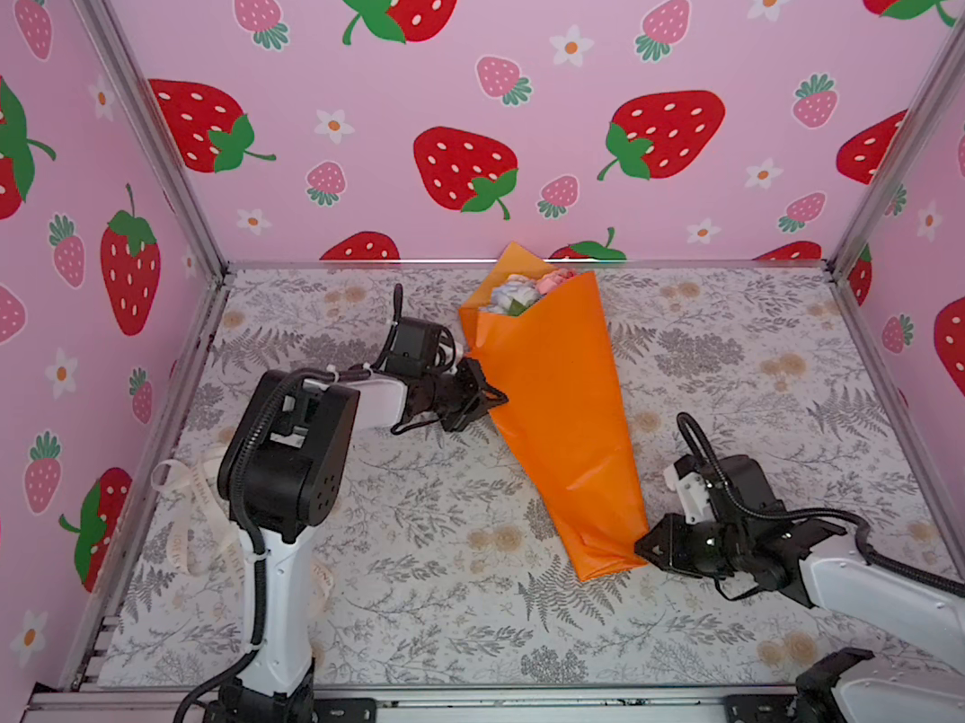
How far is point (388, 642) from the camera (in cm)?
82.3
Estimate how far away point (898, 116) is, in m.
1.042
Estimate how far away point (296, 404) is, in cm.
63.0
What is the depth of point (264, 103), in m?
1.027
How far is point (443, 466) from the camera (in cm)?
97.9
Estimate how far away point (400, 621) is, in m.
0.838
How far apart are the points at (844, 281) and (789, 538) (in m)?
0.794
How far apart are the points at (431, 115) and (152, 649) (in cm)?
84.1
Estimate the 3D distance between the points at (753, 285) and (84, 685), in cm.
118.9
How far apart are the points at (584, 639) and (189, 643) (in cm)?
49.7
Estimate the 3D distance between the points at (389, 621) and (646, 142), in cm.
82.3
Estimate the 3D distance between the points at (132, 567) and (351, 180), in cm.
67.9
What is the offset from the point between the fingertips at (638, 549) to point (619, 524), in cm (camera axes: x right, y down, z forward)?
-2.1, -2.7, 2.3
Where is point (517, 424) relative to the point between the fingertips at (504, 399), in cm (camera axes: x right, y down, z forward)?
1.8, 3.4, -3.9
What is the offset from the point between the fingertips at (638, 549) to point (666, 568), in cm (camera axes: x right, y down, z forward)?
1.2, -0.9, -9.8
